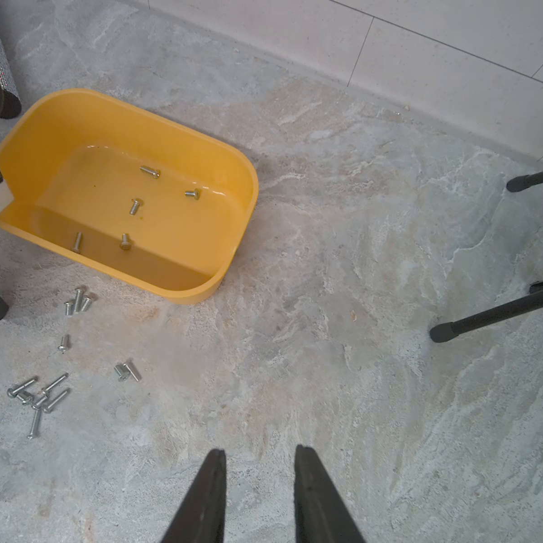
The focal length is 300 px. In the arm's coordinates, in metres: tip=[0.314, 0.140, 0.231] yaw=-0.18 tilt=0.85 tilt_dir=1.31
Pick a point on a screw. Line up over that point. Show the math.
Screw: at (36, 417)
Where the gripper would land: (243, 432)
Offset right in the image: about -0.193 m
Offset up in the image: about 0.012 m
Image right, in the arm's axes = (cos(yaw), sin(yaw)) = (cos(-0.18), sin(-0.18)) = (0.984, -0.179)
Image up, in the arm's axes = (-sin(yaw), cos(yaw)) = (0.179, 0.984)
Move = offset right * image right + offset up * image up = -0.193 * (0.984, -0.179) + 0.012 * (0.179, 0.984) = (-0.188, 0.046) m
Goal = tip + move = (0.314, 0.140) + (-0.188, 0.046) = (0.126, 0.186) m
Length of the move = sqrt((-0.188)^2 + 0.046^2) = 0.194 m
Lined up before the move (within 0.02 m)? 0.194 >= 0.02, so no
